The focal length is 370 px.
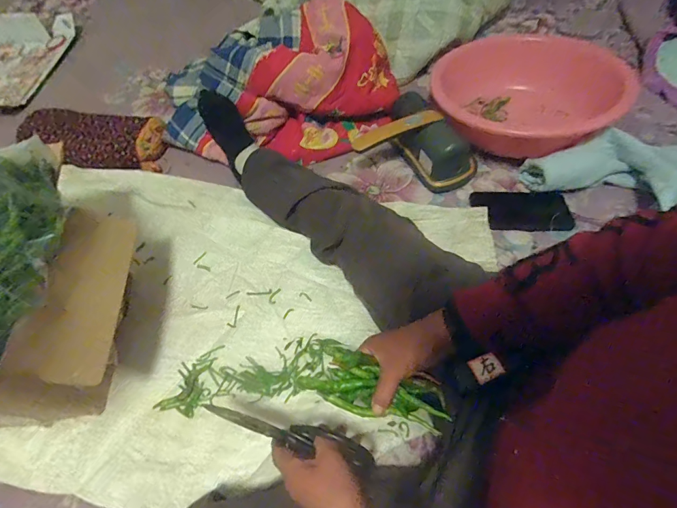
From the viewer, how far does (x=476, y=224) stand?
0.620 metres

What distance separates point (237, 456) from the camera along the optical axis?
47.2cm

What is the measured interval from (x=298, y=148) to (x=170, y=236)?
11.72 inches

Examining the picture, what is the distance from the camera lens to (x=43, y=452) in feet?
1.653

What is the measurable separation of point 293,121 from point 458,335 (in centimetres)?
54.8

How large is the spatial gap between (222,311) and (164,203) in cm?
26.3

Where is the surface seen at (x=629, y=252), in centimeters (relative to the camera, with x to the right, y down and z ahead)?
(23.3, -0.1, 29.6)

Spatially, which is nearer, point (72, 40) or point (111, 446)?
point (111, 446)

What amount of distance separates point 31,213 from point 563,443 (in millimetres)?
593

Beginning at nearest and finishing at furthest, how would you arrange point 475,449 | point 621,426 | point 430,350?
1. point 621,426
2. point 475,449
3. point 430,350

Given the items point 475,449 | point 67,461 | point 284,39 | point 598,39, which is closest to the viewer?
point 475,449

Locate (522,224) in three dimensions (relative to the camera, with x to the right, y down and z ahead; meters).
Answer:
(0.321, -0.051, 0.643)

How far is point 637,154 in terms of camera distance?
63.5 cm

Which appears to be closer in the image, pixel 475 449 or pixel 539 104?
pixel 475 449

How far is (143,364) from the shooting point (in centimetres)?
54.7

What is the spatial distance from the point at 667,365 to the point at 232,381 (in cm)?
48.1

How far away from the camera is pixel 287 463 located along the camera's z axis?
1.237ft

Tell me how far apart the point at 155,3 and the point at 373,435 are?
1.602 m

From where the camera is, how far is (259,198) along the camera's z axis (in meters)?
0.672

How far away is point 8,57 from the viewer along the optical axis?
3.503 ft

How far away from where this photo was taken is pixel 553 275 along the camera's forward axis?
33.7 centimetres

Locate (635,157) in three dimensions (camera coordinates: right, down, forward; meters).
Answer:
(0.513, -0.168, 0.636)

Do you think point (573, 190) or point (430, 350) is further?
point (573, 190)
